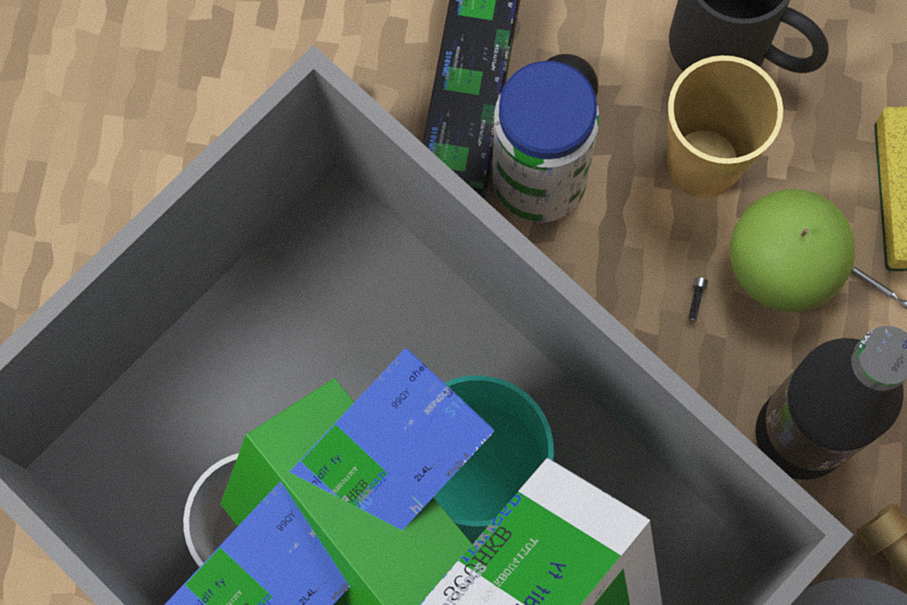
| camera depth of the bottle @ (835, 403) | 91.2cm |
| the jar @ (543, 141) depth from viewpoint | 98.2cm |
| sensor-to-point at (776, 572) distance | 97.9cm |
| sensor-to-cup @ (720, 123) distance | 110.9cm |
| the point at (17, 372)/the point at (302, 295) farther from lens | the point at (302, 295) |
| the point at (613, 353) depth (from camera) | 93.9cm |
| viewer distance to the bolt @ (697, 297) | 109.3cm |
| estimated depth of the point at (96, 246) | 111.4cm |
